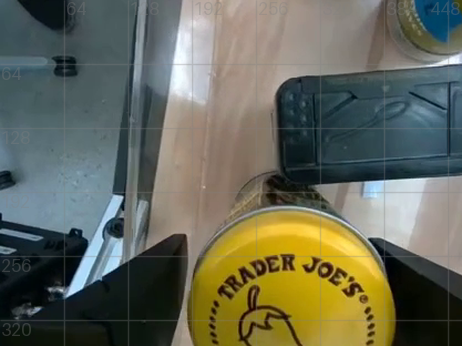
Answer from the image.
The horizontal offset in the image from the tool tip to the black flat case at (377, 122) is three centimetres to the right.
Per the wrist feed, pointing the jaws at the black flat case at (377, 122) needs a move up.
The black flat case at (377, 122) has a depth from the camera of ten centimetres.
